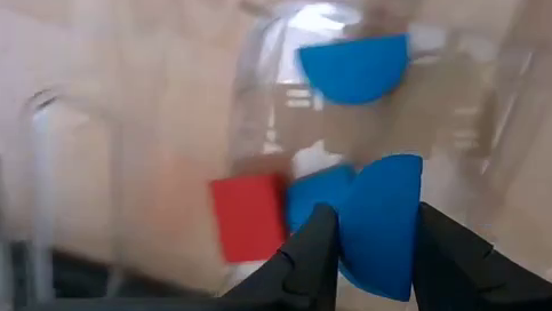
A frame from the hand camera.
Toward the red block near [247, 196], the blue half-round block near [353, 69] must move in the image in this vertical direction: down.
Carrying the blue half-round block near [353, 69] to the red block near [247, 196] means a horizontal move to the left in the frame.
